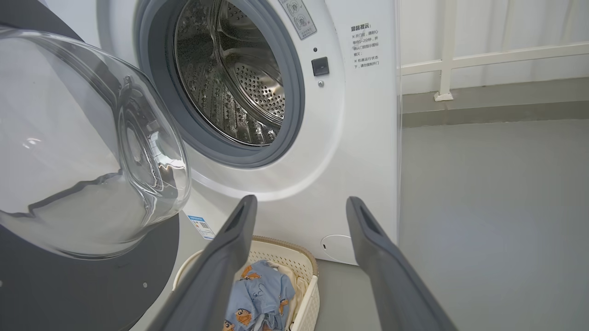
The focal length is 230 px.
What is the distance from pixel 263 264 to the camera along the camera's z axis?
1.663ft

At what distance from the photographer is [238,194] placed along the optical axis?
1.682ft

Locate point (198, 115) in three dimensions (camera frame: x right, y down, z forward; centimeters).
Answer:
(-21.3, -10.9, 50.3)

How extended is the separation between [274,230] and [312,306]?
0.641 ft

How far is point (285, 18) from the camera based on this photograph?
0.279m

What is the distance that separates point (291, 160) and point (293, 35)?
0.202 metres

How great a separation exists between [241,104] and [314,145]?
1.348 ft

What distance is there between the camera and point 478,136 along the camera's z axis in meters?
0.815

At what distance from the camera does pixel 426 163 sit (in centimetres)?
76.3

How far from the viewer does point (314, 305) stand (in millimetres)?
389

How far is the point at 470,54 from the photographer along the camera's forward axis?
894mm

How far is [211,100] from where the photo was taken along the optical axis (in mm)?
572

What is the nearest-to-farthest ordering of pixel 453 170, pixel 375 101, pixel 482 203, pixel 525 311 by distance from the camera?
pixel 375 101
pixel 525 311
pixel 482 203
pixel 453 170

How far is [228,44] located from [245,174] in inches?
15.98

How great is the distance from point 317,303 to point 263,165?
0.278 metres

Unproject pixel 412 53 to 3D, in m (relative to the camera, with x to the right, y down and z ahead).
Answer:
(0.497, -0.469, 0.936)

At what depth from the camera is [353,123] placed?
30.9cm

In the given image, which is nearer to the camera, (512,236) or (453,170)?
(512,236)

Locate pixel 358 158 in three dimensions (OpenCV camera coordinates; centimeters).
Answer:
(9.6, -0.8, 33.8)

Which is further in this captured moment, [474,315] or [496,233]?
[496,233]

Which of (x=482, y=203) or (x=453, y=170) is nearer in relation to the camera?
(x=482, y=203)

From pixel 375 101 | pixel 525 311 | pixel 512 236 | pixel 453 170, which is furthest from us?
pixel 453 170

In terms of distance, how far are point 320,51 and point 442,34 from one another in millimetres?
870
